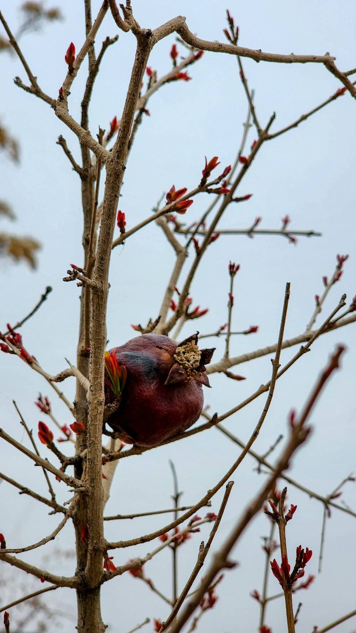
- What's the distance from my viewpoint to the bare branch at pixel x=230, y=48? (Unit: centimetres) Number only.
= 63.0
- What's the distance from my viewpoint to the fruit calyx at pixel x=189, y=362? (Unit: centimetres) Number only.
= 61.3
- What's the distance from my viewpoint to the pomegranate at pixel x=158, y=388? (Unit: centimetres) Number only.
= 60.9
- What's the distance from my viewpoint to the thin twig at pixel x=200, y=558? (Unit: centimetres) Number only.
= 50.1
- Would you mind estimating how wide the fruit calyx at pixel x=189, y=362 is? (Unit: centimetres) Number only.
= 3.4
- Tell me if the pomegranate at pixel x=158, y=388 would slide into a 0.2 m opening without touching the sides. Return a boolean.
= True
